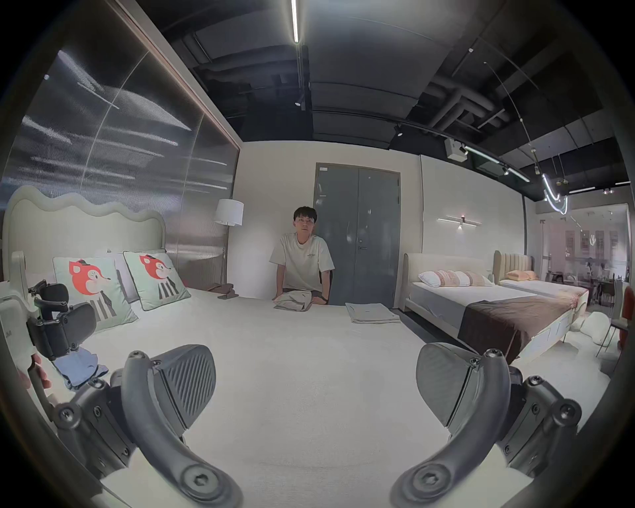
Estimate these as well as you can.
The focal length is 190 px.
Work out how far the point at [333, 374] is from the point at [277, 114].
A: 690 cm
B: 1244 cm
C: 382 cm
C
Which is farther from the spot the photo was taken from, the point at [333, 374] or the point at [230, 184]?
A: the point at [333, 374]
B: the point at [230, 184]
B
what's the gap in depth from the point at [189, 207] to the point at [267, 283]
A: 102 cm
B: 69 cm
A
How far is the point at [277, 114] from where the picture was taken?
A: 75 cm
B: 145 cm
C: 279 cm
C
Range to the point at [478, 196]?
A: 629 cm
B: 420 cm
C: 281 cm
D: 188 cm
C
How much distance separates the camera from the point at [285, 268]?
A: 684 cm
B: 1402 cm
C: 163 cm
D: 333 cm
C
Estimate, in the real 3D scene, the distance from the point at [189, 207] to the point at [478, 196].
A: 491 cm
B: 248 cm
A
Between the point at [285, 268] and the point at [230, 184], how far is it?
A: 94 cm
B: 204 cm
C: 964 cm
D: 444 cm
B
